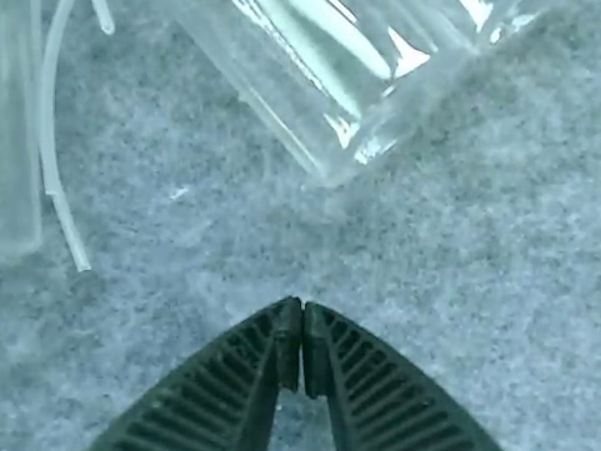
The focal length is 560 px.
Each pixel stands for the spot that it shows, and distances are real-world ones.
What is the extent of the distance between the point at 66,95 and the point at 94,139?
0.57 inches

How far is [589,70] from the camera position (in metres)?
0.13

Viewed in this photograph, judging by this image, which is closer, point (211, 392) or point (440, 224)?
point (211, 392)

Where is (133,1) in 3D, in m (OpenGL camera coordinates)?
(-0.045, 0.060, -0.153)

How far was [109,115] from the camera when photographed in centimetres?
15.1

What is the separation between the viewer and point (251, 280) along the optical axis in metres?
0.14

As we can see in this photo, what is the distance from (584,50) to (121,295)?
0.13m

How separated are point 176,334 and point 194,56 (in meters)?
0.07

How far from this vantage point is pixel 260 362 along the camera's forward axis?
105mm

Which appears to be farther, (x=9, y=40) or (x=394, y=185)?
(x=9, y=40)

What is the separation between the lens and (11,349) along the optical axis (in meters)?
0.15

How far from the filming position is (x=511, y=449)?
0.13 m

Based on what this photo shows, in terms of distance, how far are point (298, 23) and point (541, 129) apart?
0.07 metres

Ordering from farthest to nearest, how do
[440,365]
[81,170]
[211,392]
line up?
[81,170], [440,365], [211,392]

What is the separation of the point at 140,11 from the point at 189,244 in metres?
0.06

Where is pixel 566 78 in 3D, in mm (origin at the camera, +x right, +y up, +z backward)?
(65, 36, -133)

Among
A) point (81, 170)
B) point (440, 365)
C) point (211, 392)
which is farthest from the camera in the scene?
point (81, 170)

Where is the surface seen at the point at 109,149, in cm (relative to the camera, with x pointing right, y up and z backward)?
(-4.9, 2.0, -14.9)

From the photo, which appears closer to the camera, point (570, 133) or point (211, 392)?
point (211, 392)

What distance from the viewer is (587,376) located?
12.4 cm

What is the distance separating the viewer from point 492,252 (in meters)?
0.13

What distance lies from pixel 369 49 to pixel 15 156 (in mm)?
96

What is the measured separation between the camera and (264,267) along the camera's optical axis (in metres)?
0.14
